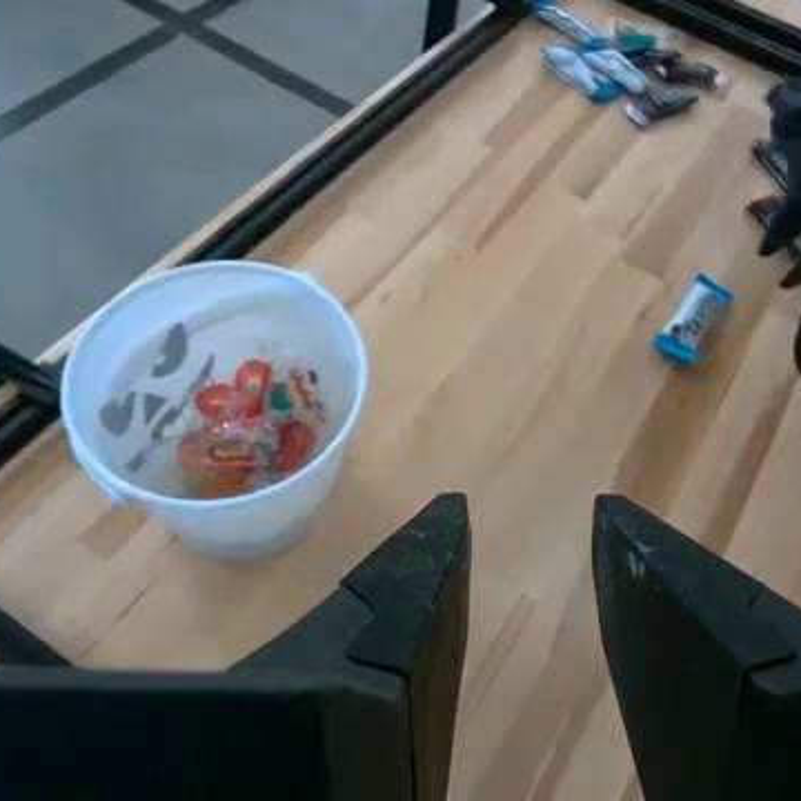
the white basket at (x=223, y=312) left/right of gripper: Left.
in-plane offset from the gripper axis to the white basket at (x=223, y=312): Left: 15.6 cm / down: 3.6 cm.
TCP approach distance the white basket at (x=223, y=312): 31.6 cm.
